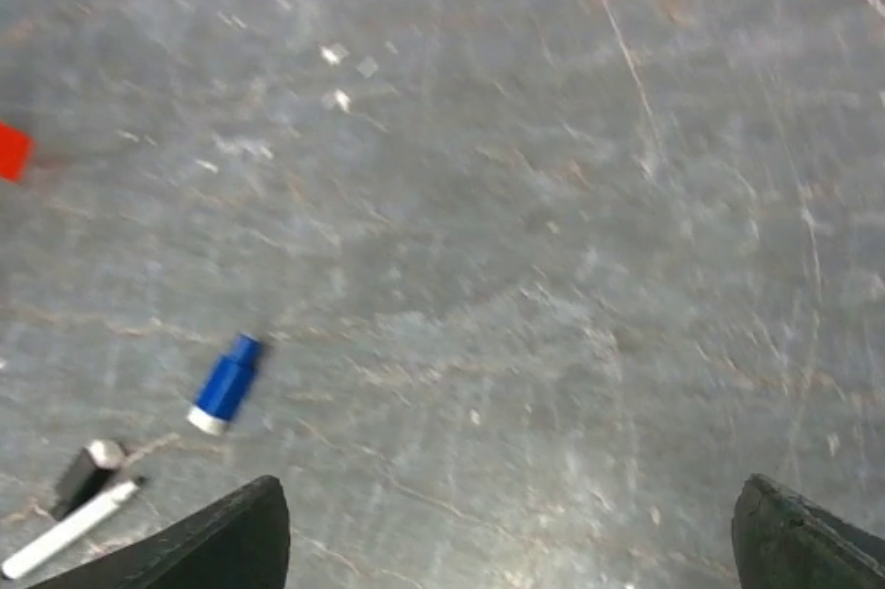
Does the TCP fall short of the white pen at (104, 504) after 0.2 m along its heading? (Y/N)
N
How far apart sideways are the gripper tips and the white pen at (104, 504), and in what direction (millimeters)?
To line the gripper up with the white pen at (104, 504), it needs to move 174 mm left.
